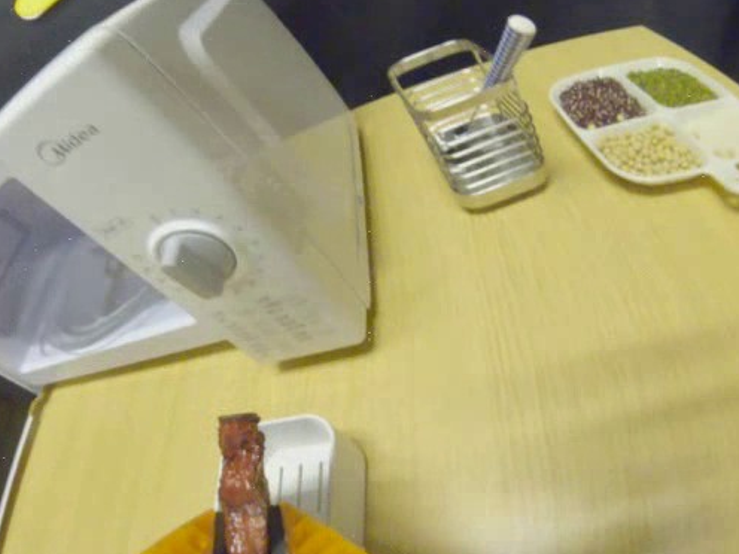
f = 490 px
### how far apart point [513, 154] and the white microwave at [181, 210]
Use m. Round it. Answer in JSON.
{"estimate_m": 0.24}

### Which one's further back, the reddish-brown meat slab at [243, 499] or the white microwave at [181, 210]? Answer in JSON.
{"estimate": "white microwave"}

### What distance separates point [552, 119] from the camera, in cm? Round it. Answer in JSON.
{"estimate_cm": 38}

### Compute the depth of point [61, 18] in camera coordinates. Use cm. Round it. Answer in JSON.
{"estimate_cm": 48}

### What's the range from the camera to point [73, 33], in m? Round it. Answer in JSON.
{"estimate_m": 0.50}

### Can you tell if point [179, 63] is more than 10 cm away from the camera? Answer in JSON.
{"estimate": true}

